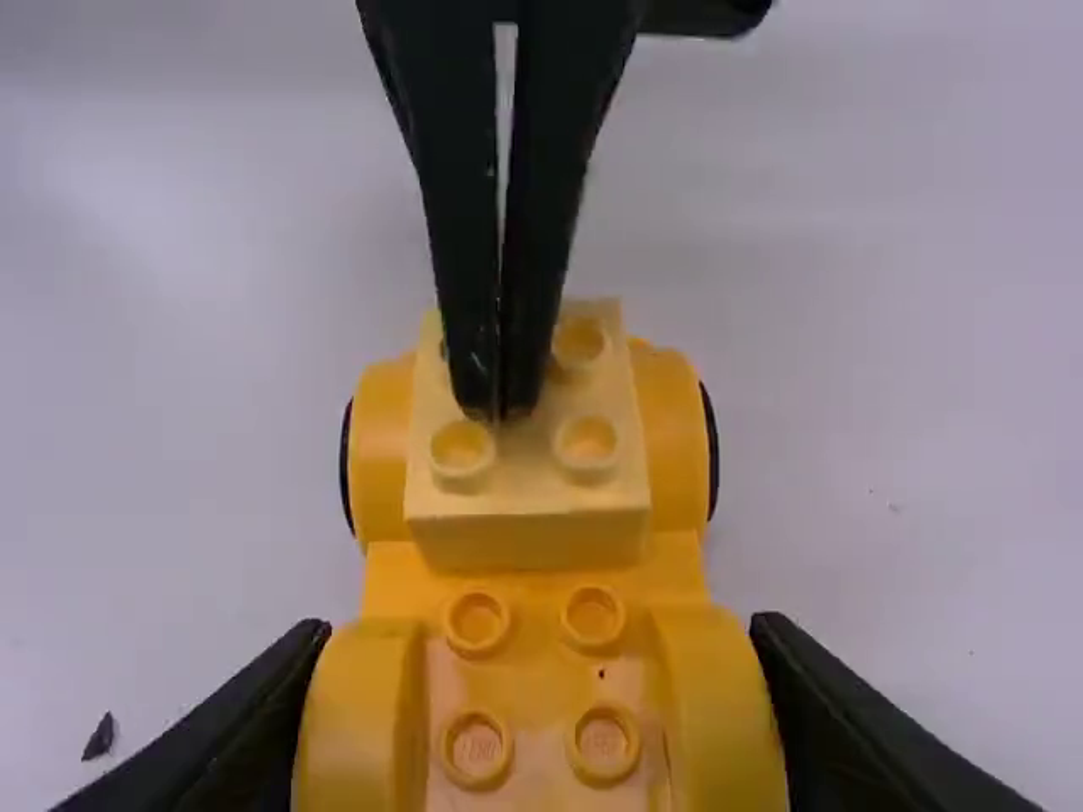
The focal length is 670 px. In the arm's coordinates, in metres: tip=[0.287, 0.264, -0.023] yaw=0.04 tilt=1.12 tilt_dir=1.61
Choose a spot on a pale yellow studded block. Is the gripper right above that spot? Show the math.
Pale yellow studded block: pixel (528, 516)
Going straight down, the gripper lands at: (548, 656)
Offset right in the picture ≈ -0.003 m
Offset up in the picture ≈ 0.012 m
Picture right, in the arm's axes = (cos(yaw), sin(yaw)) = (cos(0.04), sin(0.04)) = (0.999, 0.040)
Picture up, in the arm's axes = (-sin(yaw), cos(yaw)) = (-0.040, 0.999)
Move = offset right × picture right + offset up × picture up = -0.003 × (0.999, 0.040) + 0.012 × (-0.040, 0.999) = (-0.003, 0.012) m
Goal = tip + move = (0.287, 0.264) + (-0.003, 0.012) = (0.284, 0.276) m
Distance to move = √((-0.003)² + 0.012²) = 0.012 m
Lined up (within 0.02 m)? 0.012 < 0.02, so yes
